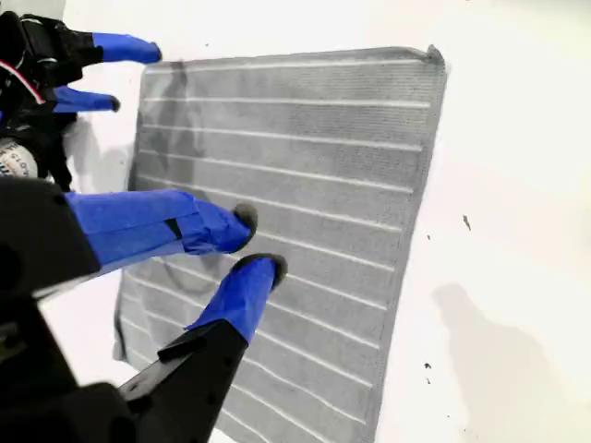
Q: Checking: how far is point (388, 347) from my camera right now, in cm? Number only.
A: 24.9
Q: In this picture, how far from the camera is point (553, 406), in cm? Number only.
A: 19.9
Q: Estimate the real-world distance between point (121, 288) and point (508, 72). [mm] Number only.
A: 378
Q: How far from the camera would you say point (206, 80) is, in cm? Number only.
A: 34.5
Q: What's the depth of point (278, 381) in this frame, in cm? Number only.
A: 29.8
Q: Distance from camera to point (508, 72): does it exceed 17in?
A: no
